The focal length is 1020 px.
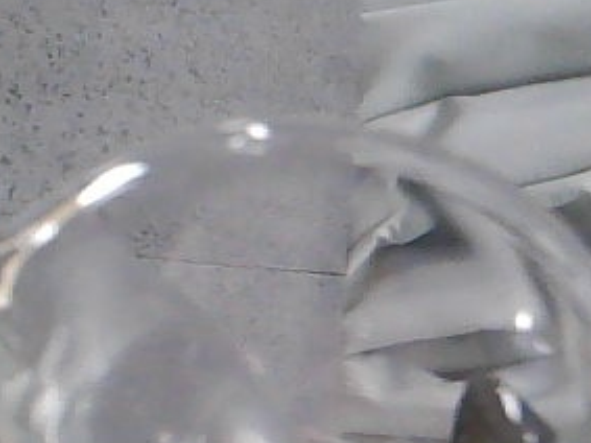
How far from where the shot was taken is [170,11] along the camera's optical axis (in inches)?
15.19

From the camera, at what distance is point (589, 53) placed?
0.525m

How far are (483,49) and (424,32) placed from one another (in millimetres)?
33

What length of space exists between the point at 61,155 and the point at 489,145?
272mm

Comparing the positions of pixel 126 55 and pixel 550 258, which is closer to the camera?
pixel 126 55

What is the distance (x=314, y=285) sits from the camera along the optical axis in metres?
0.458

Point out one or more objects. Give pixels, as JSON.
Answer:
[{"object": "tilted beaker", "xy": [301, 431]}]

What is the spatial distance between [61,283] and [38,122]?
0.243m

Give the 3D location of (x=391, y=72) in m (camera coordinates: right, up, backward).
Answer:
(0.053, 0.083, -0.565)

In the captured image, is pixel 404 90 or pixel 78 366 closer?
pixel 78 366

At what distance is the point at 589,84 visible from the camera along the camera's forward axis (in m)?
0.525

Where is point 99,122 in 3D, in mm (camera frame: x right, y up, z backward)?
(-67, 34, -347)

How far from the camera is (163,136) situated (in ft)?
1.268

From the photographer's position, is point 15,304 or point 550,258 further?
point 550,258

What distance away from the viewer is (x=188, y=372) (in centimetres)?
9.1

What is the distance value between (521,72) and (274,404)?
47.5 centimetres

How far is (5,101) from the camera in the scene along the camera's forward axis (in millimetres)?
303

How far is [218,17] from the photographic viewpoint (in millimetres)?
420
